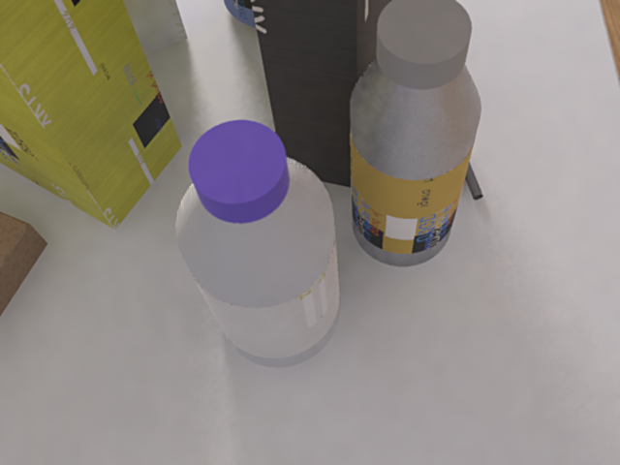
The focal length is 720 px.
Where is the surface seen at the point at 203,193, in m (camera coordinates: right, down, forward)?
(-0.032, -0.012, 0.214)

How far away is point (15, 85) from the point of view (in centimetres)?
25.5

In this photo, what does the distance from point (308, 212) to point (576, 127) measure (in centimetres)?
19.6

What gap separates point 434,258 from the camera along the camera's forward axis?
0.342 metres

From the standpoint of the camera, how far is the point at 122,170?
340 millimetres

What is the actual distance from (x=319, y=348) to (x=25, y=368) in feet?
0.447

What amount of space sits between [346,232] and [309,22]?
0.394 feet

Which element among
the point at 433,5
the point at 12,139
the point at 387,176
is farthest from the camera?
the point at 12,139

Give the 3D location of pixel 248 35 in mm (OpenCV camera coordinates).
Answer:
(-35, -113, 410)

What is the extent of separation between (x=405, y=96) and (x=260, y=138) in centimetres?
5.3

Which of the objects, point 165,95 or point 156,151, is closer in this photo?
point 156,151

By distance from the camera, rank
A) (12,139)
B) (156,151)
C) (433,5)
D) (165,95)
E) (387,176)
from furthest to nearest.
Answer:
(165,95) → (156,151) → (12,139) → (387,176) → (433,5)

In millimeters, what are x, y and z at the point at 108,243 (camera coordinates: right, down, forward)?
(-100, 6, 356)

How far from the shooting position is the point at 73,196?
0.349m

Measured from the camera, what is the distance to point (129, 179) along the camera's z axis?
34.8cm

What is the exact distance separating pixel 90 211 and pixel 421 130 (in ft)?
0.607

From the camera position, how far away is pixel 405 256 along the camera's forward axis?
0.330m

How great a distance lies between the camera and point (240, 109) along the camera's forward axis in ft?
1.270

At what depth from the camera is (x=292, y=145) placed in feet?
1.116

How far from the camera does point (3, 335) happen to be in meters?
0.338

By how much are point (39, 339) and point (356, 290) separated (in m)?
0.151

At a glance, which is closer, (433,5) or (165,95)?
(433,5)

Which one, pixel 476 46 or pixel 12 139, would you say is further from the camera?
pixel 476 46
